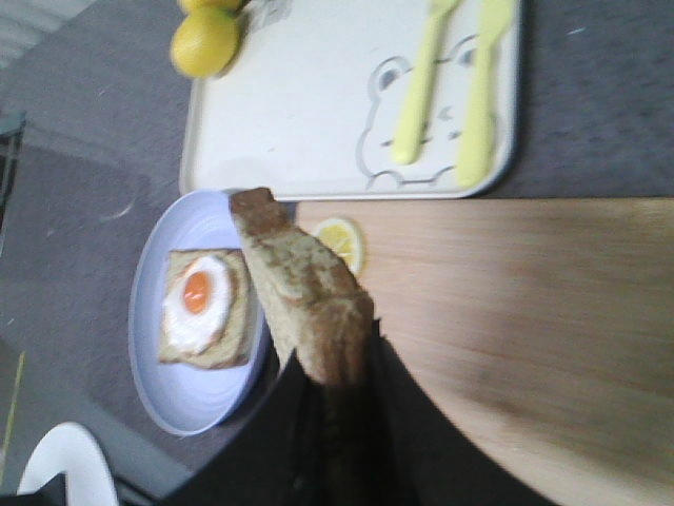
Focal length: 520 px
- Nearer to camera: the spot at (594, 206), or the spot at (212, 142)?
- the spot at (594, 206)
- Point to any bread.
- (299, 294)
